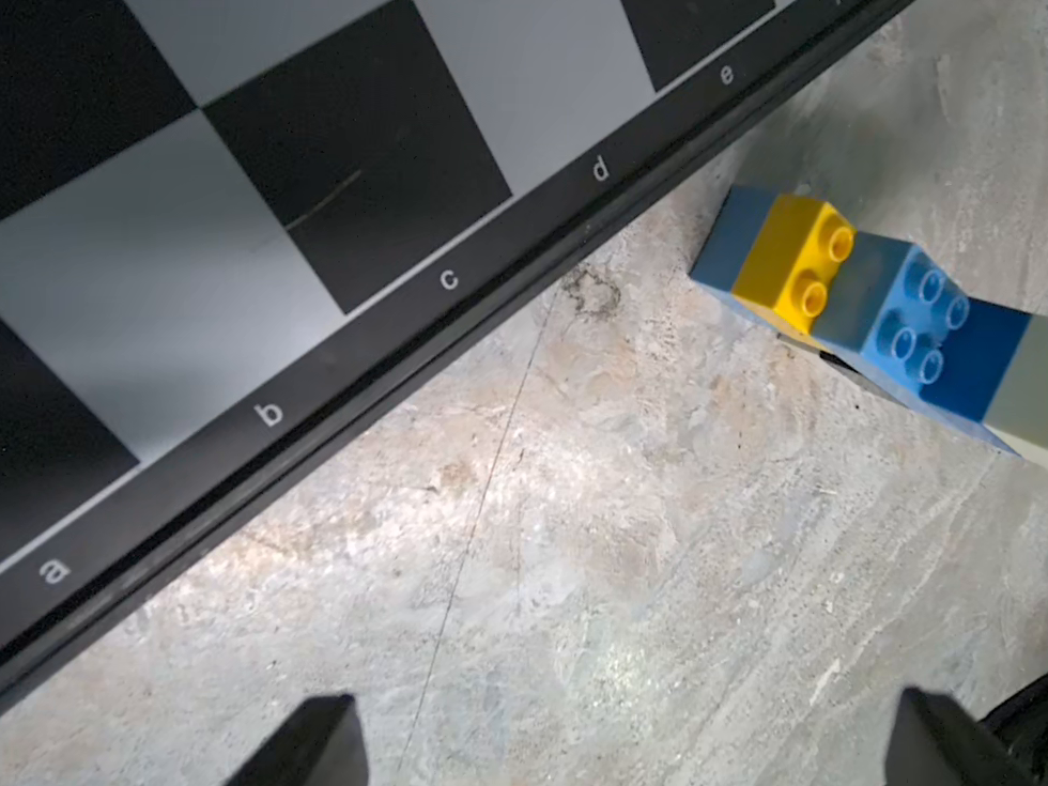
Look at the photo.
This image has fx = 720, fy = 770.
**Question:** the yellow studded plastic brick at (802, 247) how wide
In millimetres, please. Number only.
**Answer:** 24

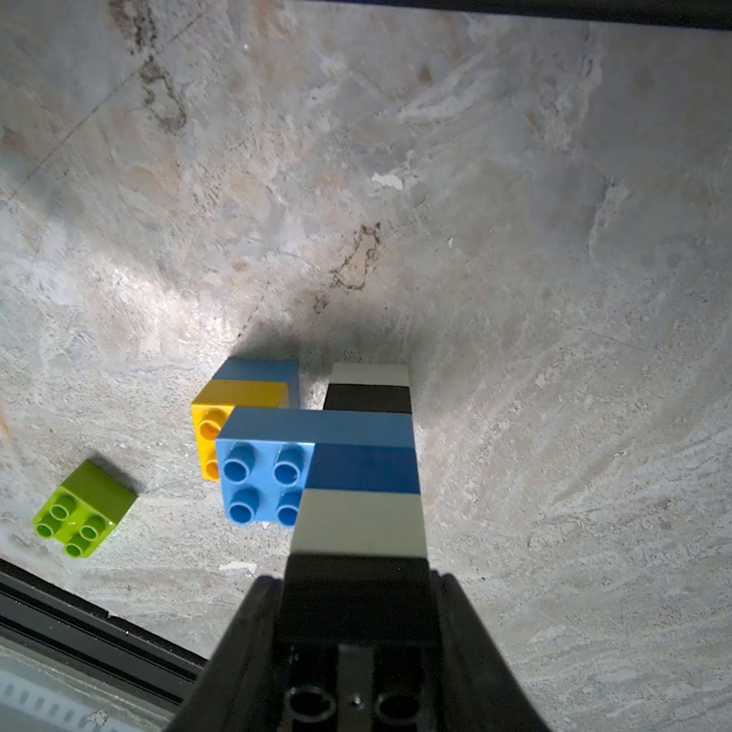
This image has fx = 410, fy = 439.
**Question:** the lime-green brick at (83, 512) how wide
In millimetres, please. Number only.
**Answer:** 32

